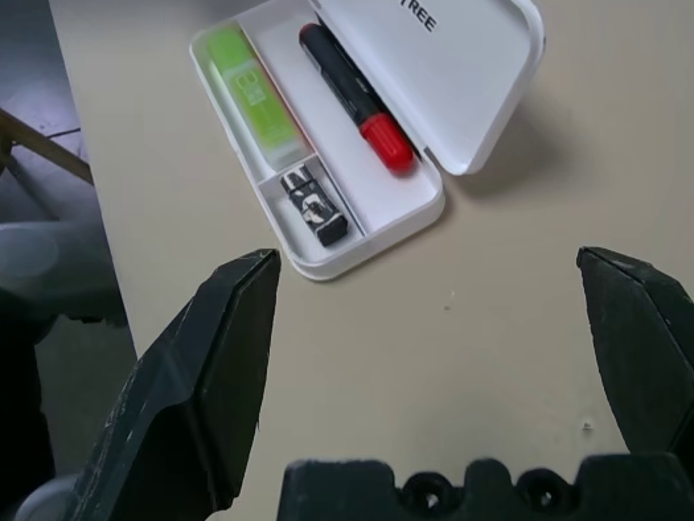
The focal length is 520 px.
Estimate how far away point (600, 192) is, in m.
0.262
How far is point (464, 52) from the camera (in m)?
0.243
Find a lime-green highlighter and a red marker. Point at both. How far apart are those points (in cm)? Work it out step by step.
Lime-green highlighter: pixel (272, 126), depth ~ 29.6 cm
Red marker: pixel (354, 93), depth ~ 29.7 cm
Offset across the image ~ 5.0 cm
Depth offset = 29.7 - 29.6 = 0.1 cm
Total distance = sqrt(offset across the image**2 + depth offset**2) = sqrt(5.0**2 + 0.1**2) = 5.0 cm
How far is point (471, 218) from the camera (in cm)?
26.5
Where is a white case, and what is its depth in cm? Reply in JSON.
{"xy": [452, 82], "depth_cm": 25.4}
